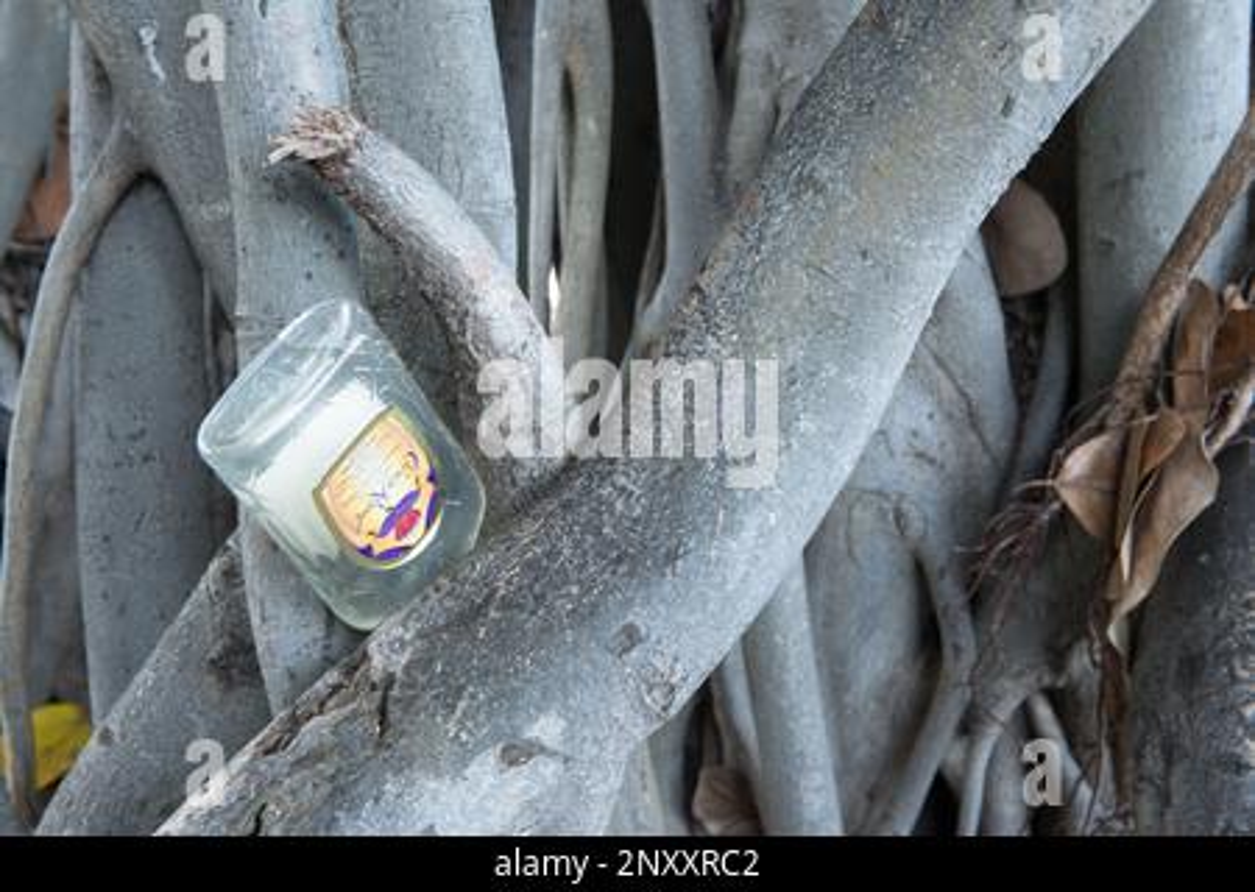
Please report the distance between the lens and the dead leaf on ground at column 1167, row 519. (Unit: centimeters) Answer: Close to 96.0 cm.
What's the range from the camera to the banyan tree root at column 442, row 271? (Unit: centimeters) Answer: Approximately 75.1 cm.
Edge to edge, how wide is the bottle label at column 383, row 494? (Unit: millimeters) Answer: About 46 mm, judging by the image.
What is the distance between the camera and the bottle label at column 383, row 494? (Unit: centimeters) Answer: 74.8 cm from the camera.
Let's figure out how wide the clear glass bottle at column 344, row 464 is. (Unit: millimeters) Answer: Somewhere near 76 mm.
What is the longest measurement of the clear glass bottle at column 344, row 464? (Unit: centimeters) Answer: About 10.8 cm, I think.
